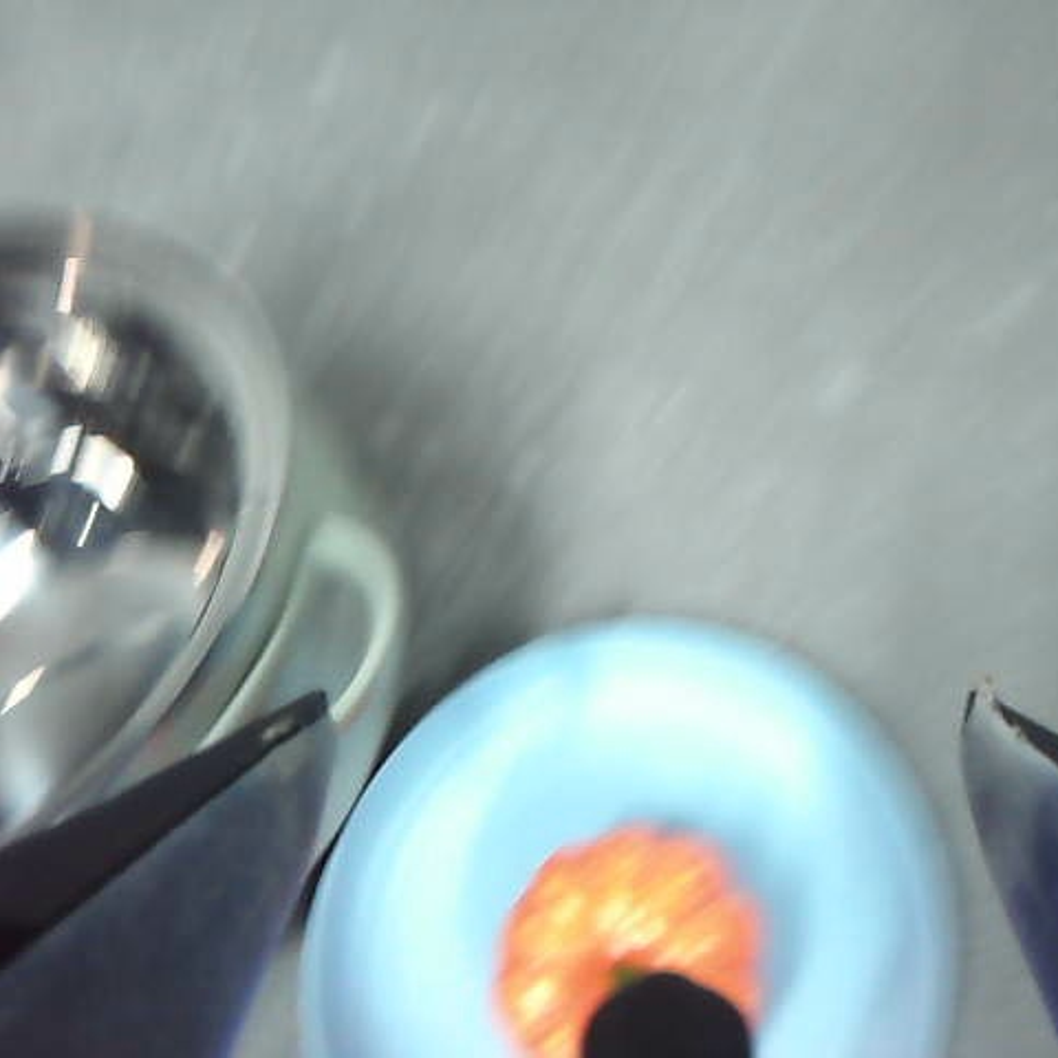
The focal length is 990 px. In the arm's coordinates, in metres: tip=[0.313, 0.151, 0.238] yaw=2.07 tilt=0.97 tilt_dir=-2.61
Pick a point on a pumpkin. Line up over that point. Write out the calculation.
Pumpkin: pixel (640, 902)
Where the gripper would land: (674, 967)
Offset right in the picture: about -0.010 m
Offset up in the picture: about 0.017 m
Picture right, in the arm's axes = (cos(yaw), sin(yaw)) = (cos(2.07), sin(2.07)) = (-0.479, 0.878)
Picture up, in the arm's axes = (-sin(yaw), cos(yaw)) = (-0.878, -0.479)
Move = offset right * picture right + offset up * picture up = -0.010 * (-0.479, 0.878) + 0.017 * (-0.878, -0.479) = (-0.010, -0.017) m
New position = tip + move = (0.313, 0.151) + (-0.010, -0.017) = (0.303, 0.134) m
Length of the move = sqrt((-0.010)^2 + (-0.017)^2) = 0.01972 m
Lined up before the move (within 0.02 m)? 0.01972 < 0.02, so yes
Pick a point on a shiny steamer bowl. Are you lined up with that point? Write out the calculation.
Shiny steamer bowl: pixel (159, 563)
Where the gripper would land: (674, 967)
Offset right in the picture: about -0.212 m
Offset up in the picture: about 0.163 m
Picture right, in the arm's axes = (cos(yaw), sin(yaw)) = (cos(2.07), sin(2.07)) = (-0.479, 0.878)
Picture up, in the arm's axes = (-sin(yaw), cos(yaw)) = (-0.878, -0.479)
Move = offset right * picture right + offset up * picture up = -0.212 * (-0.479, 0.878) + 0.163 * (-0.878, -0.479) = (-0.042, -0.264) m
New position = tip + move = (0.313, 0.151) + (-0.042, -0.264) = (0.271, -0.113) m
Length of the move = sqrt((-0.042)^2 + (-0.264)^2) = 0.267 m
Lined up (within 0.02 m)? 0.267 >= 0.02, so no
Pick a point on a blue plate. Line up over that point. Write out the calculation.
Blue plate: pixel (596, 728)
Where the gripper would land: (674, 967)
Offset right in the picture: about -0.029 m
Offset up in the picture: about 0.090 m
Picture right, in the arm's axes = (cos(yaw), sin(yaw)) = (cos(2.07), sin(2.07)) = (-0.479, 0.878)
Picture up, in the arm's axes = (-sin(yaw), cos(yaw)) = (-0.878, -0.479)
Move = offset right * picture right + offset up * picture up = -0.029 * (-0.479, 0.878) + 0.090 * (-0.878, -0.479) = (-0.065, -0.069) m
New position = tip + move = (0.313, 0.151) + (-0.065, -0.069) = (0.248, 0.082) m
Length of the move = sqrt((-0.065)^2 + (-0.069)^2) = 0.095 m
Lined up before the move (within 0.02 m)? 0.095 >= 0.02, so no
